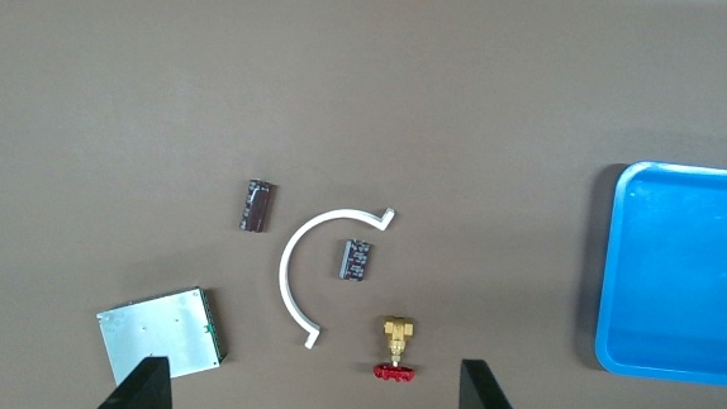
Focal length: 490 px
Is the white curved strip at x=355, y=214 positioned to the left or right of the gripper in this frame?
Right.
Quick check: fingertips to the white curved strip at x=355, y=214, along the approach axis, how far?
Approx. 43.4 cm.
